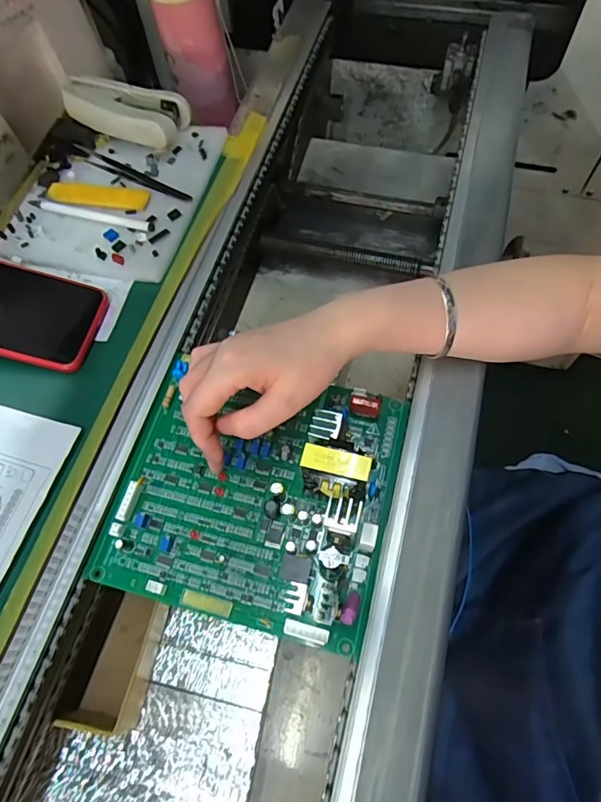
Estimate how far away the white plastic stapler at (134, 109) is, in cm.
46.6
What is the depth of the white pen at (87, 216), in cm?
43.5
